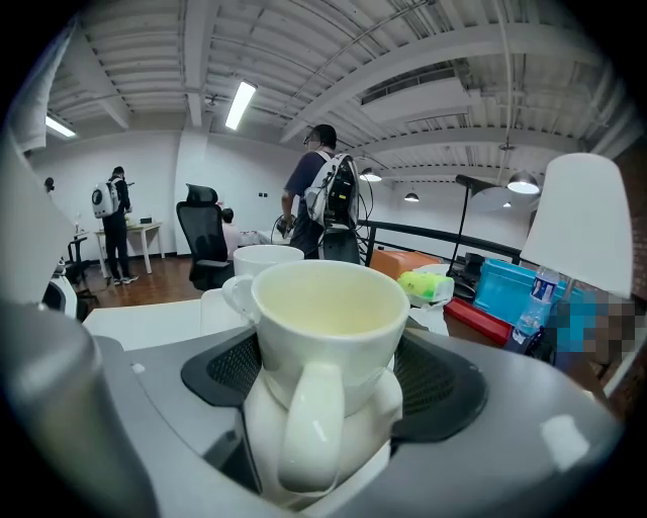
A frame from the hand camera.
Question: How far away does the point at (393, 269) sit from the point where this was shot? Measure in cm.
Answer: 44.9 cm

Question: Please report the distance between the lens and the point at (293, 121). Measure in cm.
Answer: 251.9 cm

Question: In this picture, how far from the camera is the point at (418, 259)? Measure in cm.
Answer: 50.5 cm

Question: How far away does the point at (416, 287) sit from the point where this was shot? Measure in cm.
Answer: 36.0 cm

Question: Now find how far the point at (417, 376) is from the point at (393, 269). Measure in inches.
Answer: 16.8 in

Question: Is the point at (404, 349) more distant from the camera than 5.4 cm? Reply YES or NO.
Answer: YES

